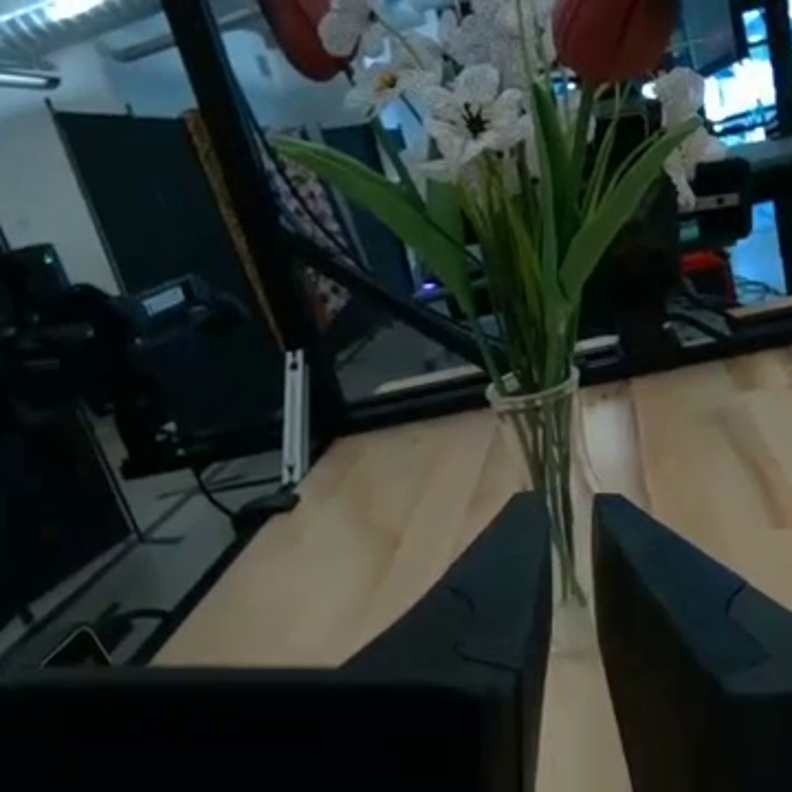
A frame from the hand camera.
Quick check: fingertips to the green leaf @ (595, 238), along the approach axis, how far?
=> It's 18.4 cm.
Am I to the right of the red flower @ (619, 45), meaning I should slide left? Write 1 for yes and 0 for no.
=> 0
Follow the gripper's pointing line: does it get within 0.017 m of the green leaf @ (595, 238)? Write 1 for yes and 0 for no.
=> 0
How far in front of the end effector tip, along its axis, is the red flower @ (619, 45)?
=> 13.1 cm in the pointing direction.
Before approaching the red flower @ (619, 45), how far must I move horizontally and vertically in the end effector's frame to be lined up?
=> It's 2.2 cm to the right and 7.9 cm up.
